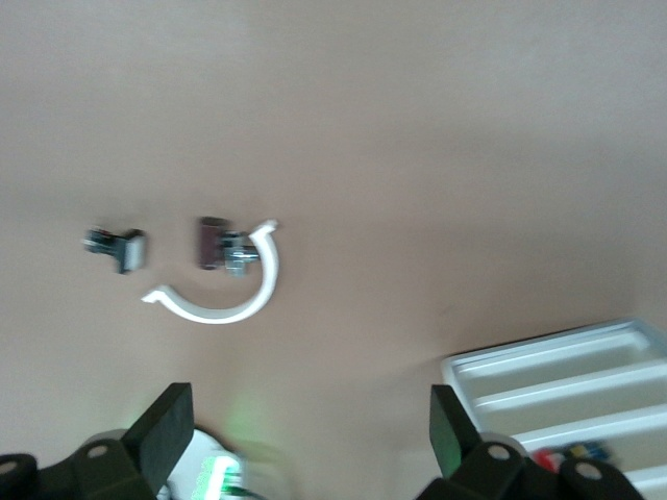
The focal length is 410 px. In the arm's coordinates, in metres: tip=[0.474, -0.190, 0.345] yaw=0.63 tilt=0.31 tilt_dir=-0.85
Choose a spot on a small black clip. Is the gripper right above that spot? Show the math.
Small black clip: pixel (117, 248)
Where the gripper would land: (318, 194)
Gap right in the picture ≈ -0.244 m
Gap up in the picture ≈ -0.053 m
Picture right, in the arm's axes = (cos(yaw), sin(yaw)) = (cos(0.63), sin(0.63)) = (0.808, 0.589)
Picture up, in the arm's axes = (-sin(yaw), cos(yaw)) = (-0.589, 0.808)
Move = gap right * picture right + gap up * picture up = -0.244 * (0.808, 0.589) + (-0.053) * (-0.589, 0.808) = (-0.166, -0.187) m
Goal = tip + move = (0.474, -0.190) + (-0.166, -0.187) = (0.308, -0.377) m
Distance to move = sqrt((-0.166)^2 + (-0.187)^2) = 0.250 m
Lined up (within 0.02 m)? 0.250 >= 0.02, so no
